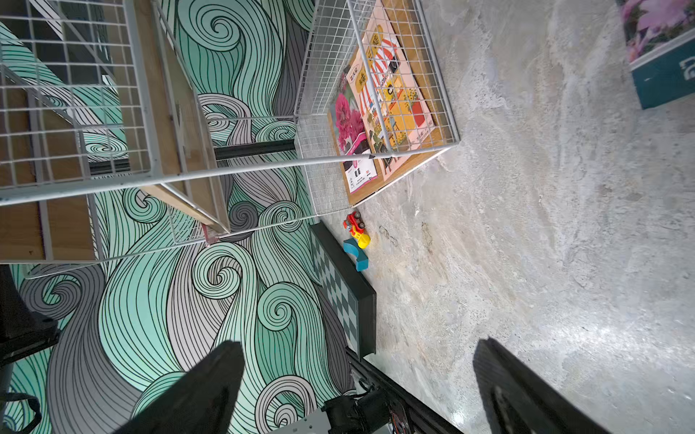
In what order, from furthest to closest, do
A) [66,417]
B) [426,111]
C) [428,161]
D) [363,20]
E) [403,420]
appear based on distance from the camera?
1. [66,417]
2. [403,420]
3. [363,20]
4. [428,161]
5. [426,111]

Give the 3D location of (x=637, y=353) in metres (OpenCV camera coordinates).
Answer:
(0.180, 0.083, 0.153)

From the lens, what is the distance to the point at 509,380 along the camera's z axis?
0.071 m

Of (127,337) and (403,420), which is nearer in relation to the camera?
(403,420)

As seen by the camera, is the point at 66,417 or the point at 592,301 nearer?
the point at 592,301

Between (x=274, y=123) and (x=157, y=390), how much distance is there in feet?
2.603

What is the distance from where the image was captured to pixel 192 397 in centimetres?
6.8

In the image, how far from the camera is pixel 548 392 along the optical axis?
0.060 metres

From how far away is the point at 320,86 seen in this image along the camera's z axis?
1.630 ft

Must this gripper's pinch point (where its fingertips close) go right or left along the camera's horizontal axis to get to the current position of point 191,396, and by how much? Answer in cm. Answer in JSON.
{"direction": "left", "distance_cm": 4.6}

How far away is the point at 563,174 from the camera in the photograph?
16.8 cm

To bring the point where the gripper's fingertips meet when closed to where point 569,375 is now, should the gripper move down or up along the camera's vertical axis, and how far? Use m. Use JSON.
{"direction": "down", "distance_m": 0.070}

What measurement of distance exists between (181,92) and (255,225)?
629 millimetres

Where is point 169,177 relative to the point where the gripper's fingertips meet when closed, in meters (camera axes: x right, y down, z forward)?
(-0.110, -0.071, 0.048)

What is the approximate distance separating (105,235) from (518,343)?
3.266 ft

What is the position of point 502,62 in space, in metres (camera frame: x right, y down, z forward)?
(0.114, -0.109, 0.187)

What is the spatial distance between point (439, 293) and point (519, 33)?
0.848 ft

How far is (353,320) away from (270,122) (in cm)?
62.8

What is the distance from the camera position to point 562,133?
0.163m

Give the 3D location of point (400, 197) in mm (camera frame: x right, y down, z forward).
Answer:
(68, -22, 349)

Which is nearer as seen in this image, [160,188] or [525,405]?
[525,405]

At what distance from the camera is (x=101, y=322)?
65.4 cm

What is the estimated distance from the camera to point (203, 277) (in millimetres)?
757

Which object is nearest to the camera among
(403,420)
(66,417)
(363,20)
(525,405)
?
(525,405)

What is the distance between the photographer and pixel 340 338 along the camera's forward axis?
845mm

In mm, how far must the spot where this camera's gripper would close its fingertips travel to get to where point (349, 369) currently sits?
864
